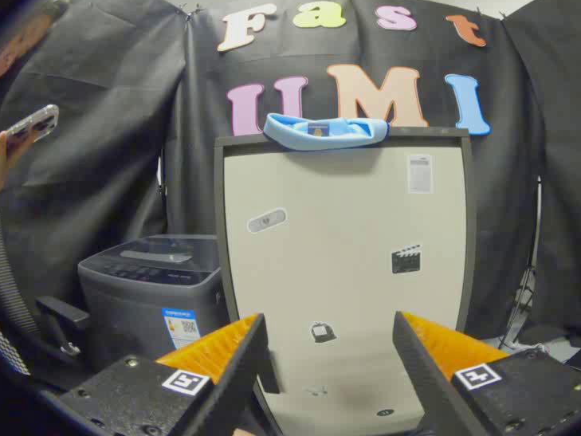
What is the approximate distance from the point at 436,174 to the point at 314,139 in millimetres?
150

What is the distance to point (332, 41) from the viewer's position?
2.453 ft

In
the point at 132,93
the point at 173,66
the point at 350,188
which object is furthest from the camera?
the point at 173,66

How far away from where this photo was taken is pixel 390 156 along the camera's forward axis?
0.893ft

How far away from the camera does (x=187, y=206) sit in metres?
0.901

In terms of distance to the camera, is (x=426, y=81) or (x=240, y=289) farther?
(x=426, y=81)

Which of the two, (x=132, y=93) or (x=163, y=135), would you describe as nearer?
(x=132, y=93)

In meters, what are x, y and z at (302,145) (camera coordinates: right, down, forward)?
(0.012, -0.092, 0.281)

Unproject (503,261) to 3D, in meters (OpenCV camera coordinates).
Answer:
(0.797, 0.201, 0.741)

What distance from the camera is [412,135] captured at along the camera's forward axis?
0.263 meters

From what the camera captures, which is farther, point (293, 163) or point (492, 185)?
point (492, 185)

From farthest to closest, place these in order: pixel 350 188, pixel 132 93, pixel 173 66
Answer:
1. pixel 173 66
2. pixel 132 93
3. pixel 350 188

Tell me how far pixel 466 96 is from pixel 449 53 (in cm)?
23.5

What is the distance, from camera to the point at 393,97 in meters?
0.716

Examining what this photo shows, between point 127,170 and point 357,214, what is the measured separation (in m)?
0.765

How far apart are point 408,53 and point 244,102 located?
2.102ft

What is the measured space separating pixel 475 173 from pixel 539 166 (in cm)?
38.7

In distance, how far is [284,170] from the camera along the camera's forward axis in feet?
0.953

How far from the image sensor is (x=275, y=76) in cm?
80.2

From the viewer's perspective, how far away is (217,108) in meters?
0.857

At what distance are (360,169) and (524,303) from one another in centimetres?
126.1

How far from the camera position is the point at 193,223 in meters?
0.908

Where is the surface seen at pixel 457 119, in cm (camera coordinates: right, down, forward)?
(56.0, -39.5, 70.5)
